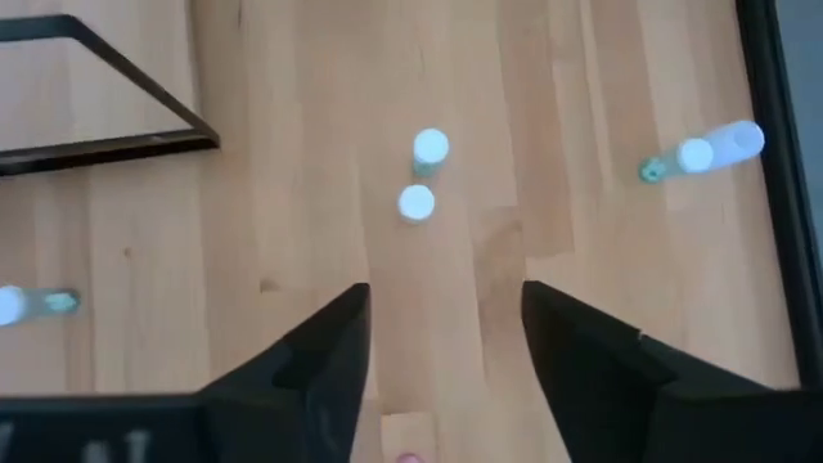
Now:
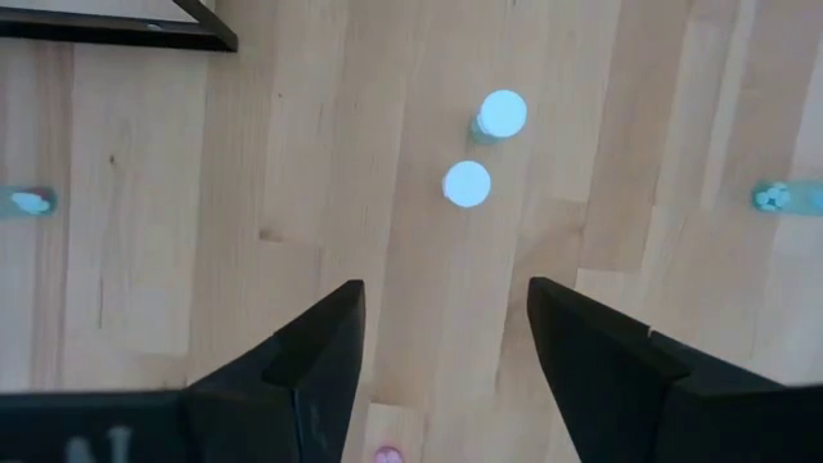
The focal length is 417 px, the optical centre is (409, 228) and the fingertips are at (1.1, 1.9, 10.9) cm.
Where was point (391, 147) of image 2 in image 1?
[352, 191]
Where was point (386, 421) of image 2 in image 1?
[399, 429]
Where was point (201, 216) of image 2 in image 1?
[208, 283]
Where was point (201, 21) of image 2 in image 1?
[195, 126]
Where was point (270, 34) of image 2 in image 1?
[244, 129]
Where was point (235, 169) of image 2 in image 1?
[231, 238]
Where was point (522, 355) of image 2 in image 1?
[502, 343]
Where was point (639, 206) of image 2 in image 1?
[559, 198]
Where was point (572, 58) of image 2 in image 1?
[474, 97]
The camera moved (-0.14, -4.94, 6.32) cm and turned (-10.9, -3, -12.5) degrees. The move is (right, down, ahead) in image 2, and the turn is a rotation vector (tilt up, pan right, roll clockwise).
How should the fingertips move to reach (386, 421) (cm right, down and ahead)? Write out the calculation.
In image 1: (399, 429)
Lens distortion: small
With the camera's turn undone = (399, 429) rotated by (10.9, 3, 12.5) degrees = (389, 335)
Shift in y = 335 - 421 = -86 px
Pixels from centre = 335 - 228 = 107 px
Depth = (focal length * move down - pixels from centre * move ahead) / shift = (417 * (-4.94) - 107 * 6.32) / (-86) = (-2059.98 - 676.24) / (-86) = -2736.22 / (-86) = 31.8 cm
Right of the camera = (x - centre x) * depth / focal length = (386 - 409) * 31.8 / 417 = -1.8 cm
Down from the camera = (y - centre y) * depth / focal length = (421 - 228) * 31.8 / 417 = 14.7 cm
From the fingertips = (right, down, depth) - fingertips = (-1.8, 14.7, 31.8) - (1.1, 1.9, 10.9) = (-2.9, 12.8, 20.9) cm
Would the fingertips close on that exact spot? no
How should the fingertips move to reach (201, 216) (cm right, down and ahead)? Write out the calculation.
In image 1: (208, 283)
Lens distortion: small
With the camera's turn undone = (208, 283) rotated by (10.9, 3, 12.5) degrees = (235, 162)
Shift in y = 162 - 216 = -54 px
Pixels from centre = 162 - 228 = -66 px
Depth = (focal length * move down - pixels from centre * move ahead) / shift = (417 * (-4.94) - (-66) * 6.32) / (-54) = (-2059.98 - (-417.12)) / (-54) = -1642.86 / (-54) = 30.4 cm
Right of the camera ~ -15.3 cm
Down from the camera ~ -0.8 cm
From the fingertips = (right, down, depth) - fingertips = (-15.3, -0.8, 30.4) - (1.1, 1.9, 10.9) = (-16.4, -2.7, 19.5) cm
Would the fingertips close on that exact spot? no
